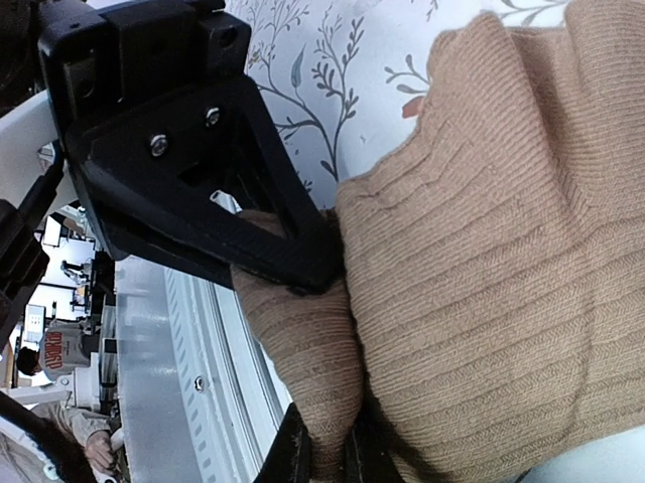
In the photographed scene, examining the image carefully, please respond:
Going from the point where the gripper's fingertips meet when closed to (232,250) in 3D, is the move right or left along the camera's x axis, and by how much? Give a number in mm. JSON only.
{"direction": "left", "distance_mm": 25}

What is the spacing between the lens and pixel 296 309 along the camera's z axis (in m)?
0.090

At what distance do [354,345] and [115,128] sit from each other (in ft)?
0.283

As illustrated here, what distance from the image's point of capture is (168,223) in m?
0.086

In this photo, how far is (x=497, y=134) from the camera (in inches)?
2.47

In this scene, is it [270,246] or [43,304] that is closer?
[270,246]

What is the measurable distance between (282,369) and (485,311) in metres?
0.053

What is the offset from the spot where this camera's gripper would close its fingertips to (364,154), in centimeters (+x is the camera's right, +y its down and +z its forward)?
(1.2, -8.1, 2.1)

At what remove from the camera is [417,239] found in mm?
77

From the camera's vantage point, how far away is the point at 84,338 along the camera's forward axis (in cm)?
222.7

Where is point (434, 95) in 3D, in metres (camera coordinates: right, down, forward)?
(0.027, -0.035, 0.075)

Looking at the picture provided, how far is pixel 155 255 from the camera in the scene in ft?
0.346

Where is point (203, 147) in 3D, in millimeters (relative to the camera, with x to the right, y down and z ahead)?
(-39, -30, 103)

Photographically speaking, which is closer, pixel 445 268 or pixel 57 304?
pixel 445 268

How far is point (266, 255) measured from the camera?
9.0 centimetres

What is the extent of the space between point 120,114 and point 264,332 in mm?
74

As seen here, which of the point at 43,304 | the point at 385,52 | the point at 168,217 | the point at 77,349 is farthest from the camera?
the point at 43,304

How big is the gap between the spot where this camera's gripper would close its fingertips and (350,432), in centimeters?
2.2

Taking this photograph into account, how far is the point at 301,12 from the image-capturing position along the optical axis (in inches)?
6.95

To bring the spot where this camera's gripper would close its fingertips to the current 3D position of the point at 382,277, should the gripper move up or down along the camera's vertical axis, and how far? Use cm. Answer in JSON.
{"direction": "up", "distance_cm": 4.3}

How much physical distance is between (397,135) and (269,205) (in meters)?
0.047

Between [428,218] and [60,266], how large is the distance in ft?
14.226

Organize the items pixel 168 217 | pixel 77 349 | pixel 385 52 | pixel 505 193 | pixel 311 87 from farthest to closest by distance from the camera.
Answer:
pixel 77 349
pixel 311 87
pixel 385 52
pixel 168 217
pixel 505 193

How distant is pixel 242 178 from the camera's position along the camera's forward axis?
0.123m

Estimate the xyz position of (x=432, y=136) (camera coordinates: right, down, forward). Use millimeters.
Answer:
(26, -25, 76)

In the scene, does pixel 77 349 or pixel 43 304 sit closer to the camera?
pixel 77 349
